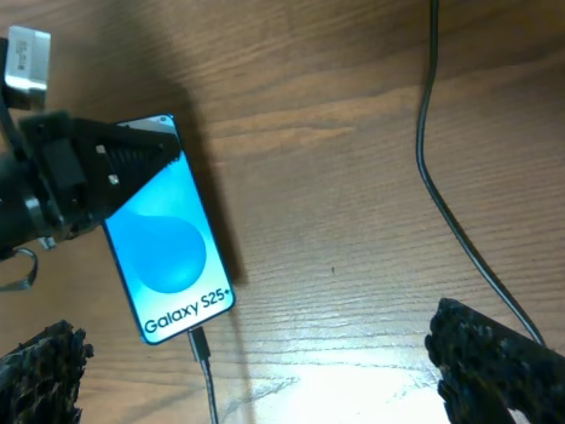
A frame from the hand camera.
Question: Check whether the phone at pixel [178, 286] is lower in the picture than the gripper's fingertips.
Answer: no

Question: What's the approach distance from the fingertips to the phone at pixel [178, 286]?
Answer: 164 mm

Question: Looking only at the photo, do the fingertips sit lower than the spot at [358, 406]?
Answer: no

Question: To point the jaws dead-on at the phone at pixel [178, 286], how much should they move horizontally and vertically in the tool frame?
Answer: 46 mm to the left, then 103 mm down

